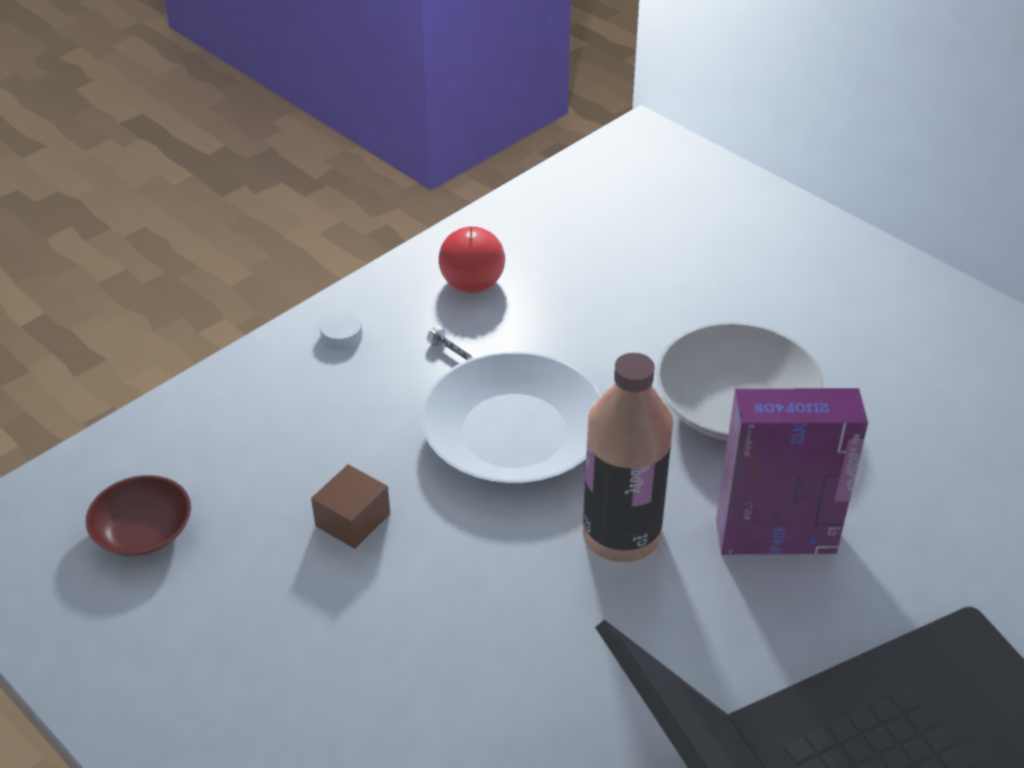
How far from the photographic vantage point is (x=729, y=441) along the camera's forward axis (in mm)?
1127

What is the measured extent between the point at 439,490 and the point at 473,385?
0.122m

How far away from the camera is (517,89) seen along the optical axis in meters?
2.643

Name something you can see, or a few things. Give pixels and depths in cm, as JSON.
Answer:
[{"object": "bottle", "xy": [627, 464], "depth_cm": 109.2}, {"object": "box", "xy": [789, 470], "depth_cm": 110.7}]

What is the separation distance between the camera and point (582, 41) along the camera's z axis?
2.996 meters

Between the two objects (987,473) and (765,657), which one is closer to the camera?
(765,657)

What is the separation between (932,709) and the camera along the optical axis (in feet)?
3.464

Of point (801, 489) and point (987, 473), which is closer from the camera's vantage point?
point (801, 489)

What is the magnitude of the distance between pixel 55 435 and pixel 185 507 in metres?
1.058

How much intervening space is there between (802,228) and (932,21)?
0.849 feet

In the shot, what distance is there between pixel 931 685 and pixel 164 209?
185.5 cm

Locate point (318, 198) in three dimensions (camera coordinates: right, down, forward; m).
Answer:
(-0.352, -0.337, 2.599)

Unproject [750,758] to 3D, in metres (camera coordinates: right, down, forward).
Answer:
(0.165, 0.259, 0.989)

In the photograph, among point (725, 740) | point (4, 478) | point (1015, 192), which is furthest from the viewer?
point (1015, 192)

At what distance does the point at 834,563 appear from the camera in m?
1.171

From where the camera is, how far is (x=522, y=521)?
3.952 ft

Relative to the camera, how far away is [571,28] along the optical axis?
3035 mm

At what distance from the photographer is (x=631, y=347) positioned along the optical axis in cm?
136.2
